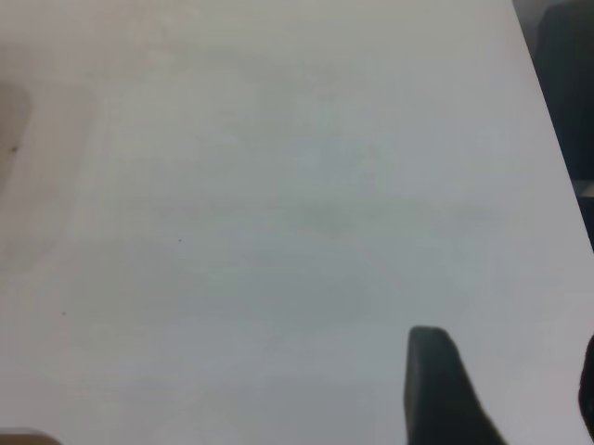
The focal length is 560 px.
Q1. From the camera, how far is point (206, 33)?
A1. About 60.3 cm.

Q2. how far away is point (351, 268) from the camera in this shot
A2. I'd say 47.3 cm.

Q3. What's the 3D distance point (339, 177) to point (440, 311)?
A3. Estimated: 15.0 cm.

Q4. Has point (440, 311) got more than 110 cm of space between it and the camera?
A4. No.

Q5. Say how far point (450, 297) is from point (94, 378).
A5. 28.4 cm

